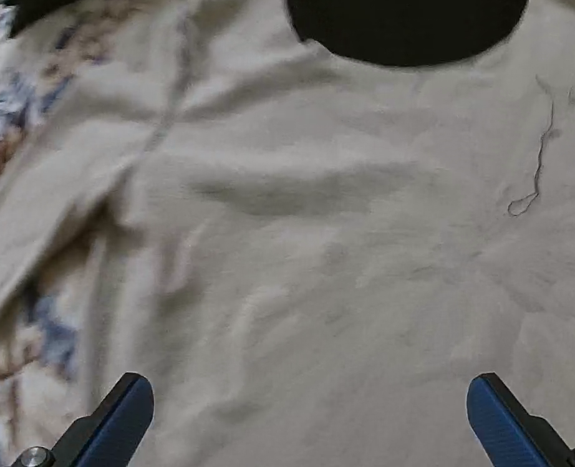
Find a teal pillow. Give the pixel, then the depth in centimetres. I don't see the teal pillow anywhere in the frame.
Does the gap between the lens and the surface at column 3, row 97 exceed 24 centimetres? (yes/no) Yes
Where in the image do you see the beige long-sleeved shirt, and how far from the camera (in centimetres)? column 337, row 245, 18.1 centimetres
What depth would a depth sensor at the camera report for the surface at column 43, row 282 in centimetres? Close to 22.5 centimetres.
